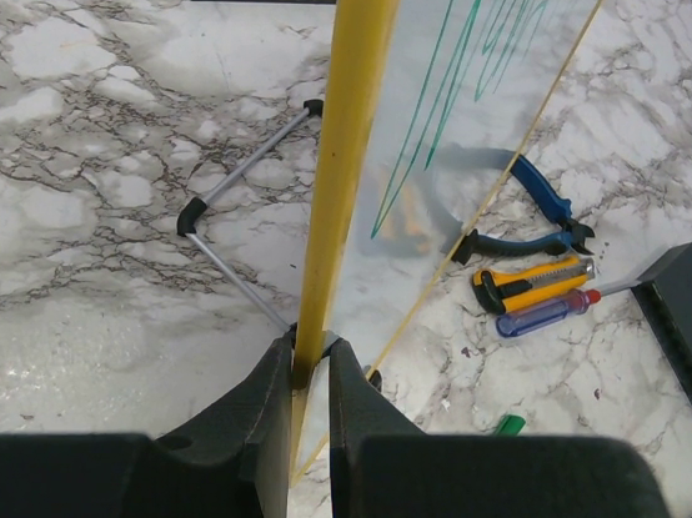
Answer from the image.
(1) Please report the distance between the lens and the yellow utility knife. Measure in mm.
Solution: 390 mm or so.
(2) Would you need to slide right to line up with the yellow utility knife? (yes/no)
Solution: yes
